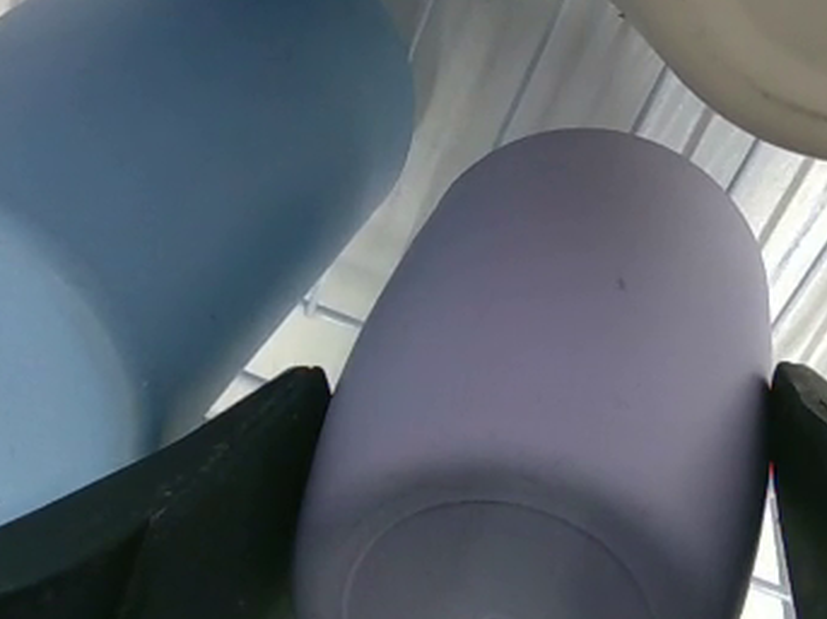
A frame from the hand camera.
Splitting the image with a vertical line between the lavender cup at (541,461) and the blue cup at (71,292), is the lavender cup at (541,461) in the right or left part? Right.
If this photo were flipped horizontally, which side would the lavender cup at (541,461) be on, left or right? Left.
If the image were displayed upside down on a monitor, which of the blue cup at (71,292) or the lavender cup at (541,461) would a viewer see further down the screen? The blue cup.
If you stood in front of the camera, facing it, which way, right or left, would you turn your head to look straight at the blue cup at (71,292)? Right.
